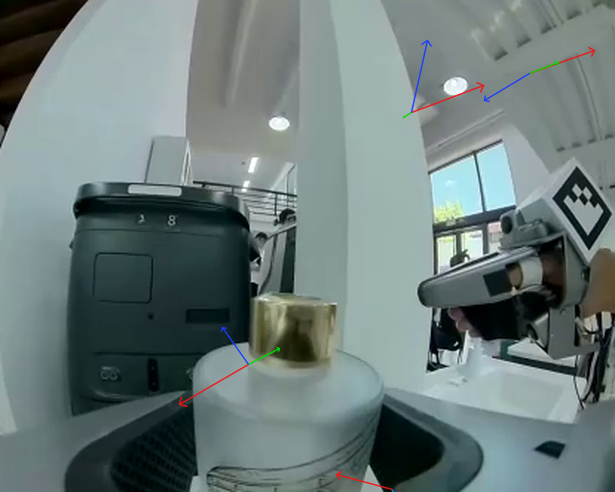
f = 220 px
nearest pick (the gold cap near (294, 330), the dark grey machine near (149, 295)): gold cap
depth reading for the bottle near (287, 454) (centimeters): 6.1
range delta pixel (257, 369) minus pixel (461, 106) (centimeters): -395.0
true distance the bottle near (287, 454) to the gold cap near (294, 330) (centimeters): 4.8
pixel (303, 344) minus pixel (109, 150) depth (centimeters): -70.9
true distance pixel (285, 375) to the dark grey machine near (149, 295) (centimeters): 53.0
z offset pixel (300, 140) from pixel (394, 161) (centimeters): 12.2
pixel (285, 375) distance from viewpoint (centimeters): 7.6
